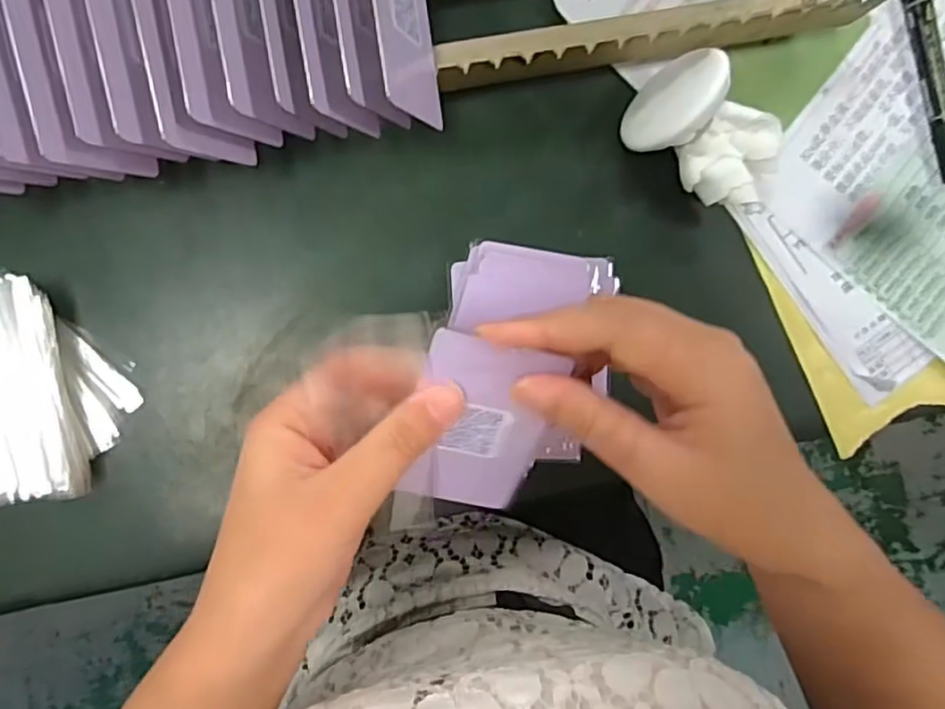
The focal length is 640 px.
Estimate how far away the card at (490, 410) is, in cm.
25.8
